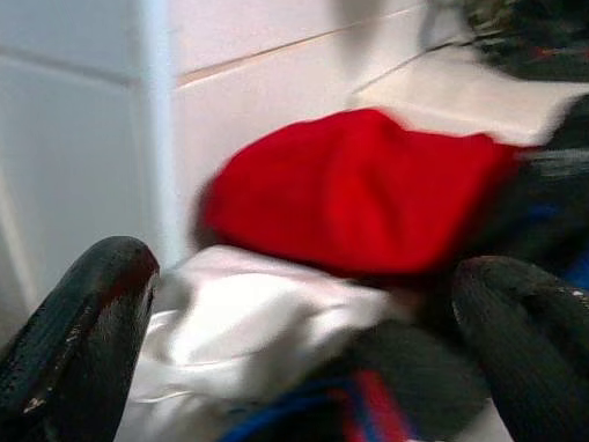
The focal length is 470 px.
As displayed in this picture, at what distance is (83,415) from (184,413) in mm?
114

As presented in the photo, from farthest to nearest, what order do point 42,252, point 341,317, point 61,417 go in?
point 42,252 > point 341,317 > point 61,417

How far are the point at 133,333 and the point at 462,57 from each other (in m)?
0.552

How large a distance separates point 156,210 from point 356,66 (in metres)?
0.187

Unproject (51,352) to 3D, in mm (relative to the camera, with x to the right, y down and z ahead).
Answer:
(-32, 17, 60)

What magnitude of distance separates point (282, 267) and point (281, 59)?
0.113 m

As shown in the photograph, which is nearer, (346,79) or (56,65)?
(56,65)

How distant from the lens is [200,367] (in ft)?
0.548

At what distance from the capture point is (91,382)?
6.7 centimetres

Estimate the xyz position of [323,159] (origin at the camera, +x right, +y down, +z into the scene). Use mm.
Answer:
(13, -28, 214)

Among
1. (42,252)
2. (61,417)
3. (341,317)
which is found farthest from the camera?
(42,252)

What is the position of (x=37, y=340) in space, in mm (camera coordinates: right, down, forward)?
(-35, 16, 62)

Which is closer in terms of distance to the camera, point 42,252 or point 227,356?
point 227,356

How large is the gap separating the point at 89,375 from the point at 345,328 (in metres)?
0.105

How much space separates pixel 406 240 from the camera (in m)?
0.186

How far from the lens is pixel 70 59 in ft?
0.681

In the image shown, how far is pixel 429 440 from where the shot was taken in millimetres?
126

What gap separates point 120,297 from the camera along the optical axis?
7.8 centimetres

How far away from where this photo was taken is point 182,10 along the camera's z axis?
17.2 cm

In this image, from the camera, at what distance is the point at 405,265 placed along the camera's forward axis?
7.19 inches

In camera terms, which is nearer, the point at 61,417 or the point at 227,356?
the point at 61,417

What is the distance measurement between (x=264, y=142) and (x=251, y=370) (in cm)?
11.7

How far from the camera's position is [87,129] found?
22.2cm
